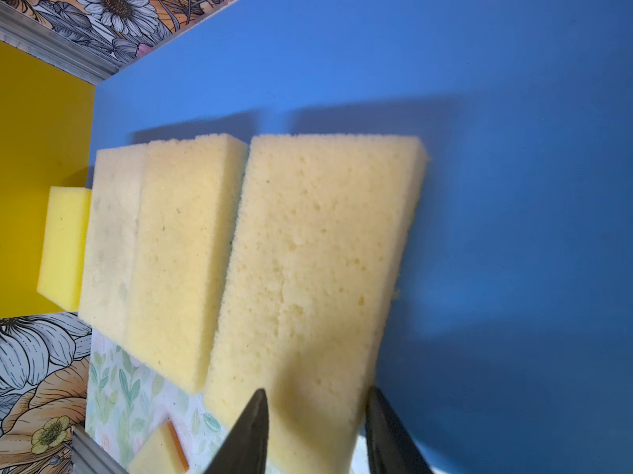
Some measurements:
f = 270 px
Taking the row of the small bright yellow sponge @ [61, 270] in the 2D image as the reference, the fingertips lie below it.
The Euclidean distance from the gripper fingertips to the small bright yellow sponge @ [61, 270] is 22.5 cm.
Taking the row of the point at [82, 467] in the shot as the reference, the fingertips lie above it.
